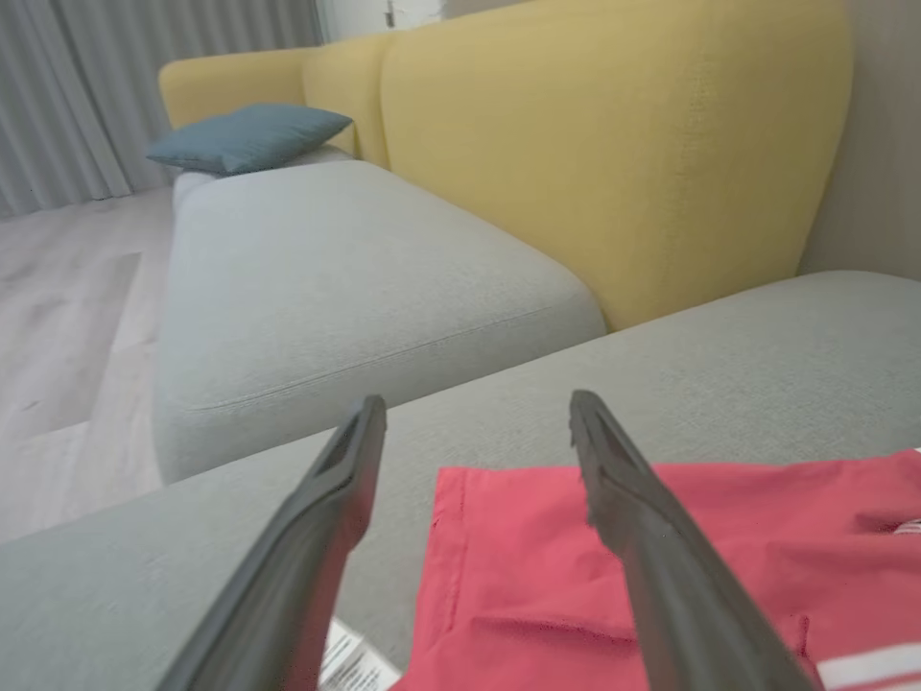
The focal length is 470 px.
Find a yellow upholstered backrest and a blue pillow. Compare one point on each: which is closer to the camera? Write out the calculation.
Yellow upholstered backrest: at (622, 123), depth ≈ 56.9 cm
Blue pillow: at (247, 140), depth ≈ 134.6 cm
Comparison: 56.9 < 134.6
Closer: yellow upholstered backrest
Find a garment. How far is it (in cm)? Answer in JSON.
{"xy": [908, 558], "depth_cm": 17.1}
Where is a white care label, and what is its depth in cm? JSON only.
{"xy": [344, 655], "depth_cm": 21.3}
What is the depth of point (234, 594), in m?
0.061
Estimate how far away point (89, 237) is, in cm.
216.9
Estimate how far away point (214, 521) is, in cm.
29.3
